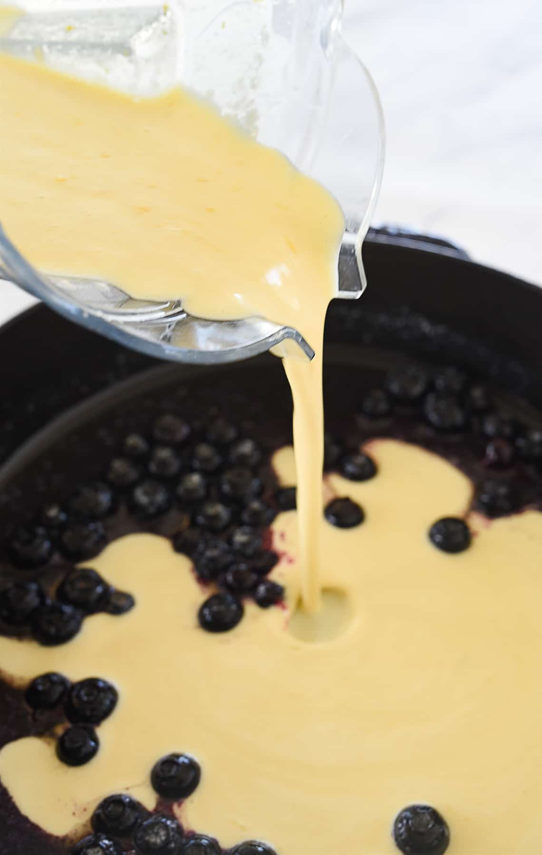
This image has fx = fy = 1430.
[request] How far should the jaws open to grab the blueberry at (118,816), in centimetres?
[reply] 1.4
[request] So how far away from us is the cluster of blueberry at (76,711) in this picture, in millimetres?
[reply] 385
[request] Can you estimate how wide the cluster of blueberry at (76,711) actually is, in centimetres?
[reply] 2.5
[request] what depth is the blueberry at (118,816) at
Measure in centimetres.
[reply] 36.4
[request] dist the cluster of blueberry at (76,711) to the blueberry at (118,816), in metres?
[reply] 0.034
